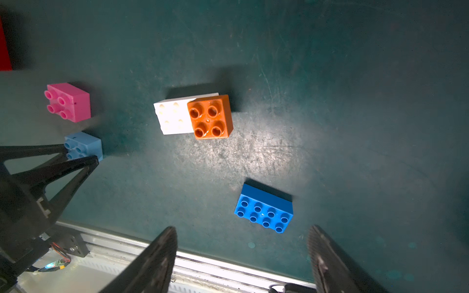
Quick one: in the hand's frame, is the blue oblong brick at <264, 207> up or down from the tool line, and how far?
down: 0.060 m
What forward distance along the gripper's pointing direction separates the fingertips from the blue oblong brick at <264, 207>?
0.079 m
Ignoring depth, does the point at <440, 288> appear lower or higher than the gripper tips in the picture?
lower
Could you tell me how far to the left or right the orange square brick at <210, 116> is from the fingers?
left: 0.023 m
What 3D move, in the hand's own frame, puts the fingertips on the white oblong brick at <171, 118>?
left: 0.069 m, up: 0.035 m, forward: 0.100 m
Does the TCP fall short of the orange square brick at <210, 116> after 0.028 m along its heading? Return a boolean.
true
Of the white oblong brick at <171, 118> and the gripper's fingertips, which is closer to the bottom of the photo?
the gripper's fingertips
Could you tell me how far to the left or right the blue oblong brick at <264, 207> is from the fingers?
right: 0.031 m
